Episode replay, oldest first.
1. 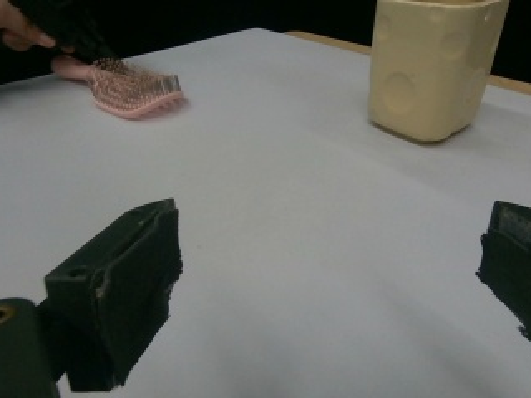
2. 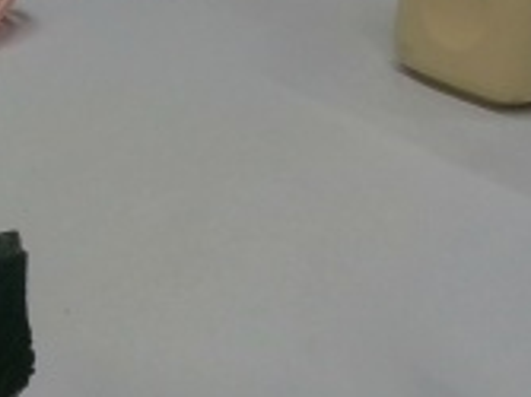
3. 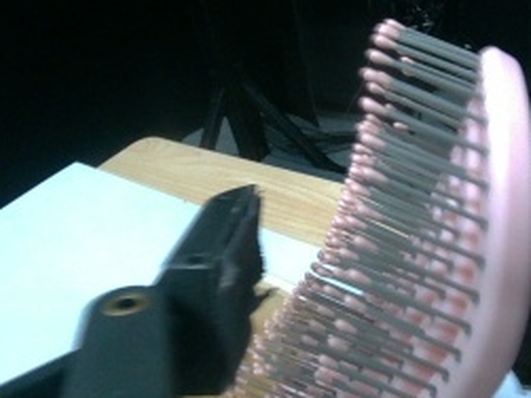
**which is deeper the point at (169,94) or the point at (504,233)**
the point at (169,94)

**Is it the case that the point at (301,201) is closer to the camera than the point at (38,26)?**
yes

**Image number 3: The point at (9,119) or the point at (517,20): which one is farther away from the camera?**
the point at (517,20)

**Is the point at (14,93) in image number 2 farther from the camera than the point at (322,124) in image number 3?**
no

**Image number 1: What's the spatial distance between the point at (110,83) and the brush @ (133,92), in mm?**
~48 mm

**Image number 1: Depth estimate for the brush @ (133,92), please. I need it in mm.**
~389 mm

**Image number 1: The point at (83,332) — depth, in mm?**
~64 mm

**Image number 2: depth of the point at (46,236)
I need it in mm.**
~248 mm

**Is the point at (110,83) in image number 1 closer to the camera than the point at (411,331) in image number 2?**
no

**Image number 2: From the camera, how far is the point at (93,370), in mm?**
~197 mm

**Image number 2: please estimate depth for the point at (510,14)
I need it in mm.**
~283 mm

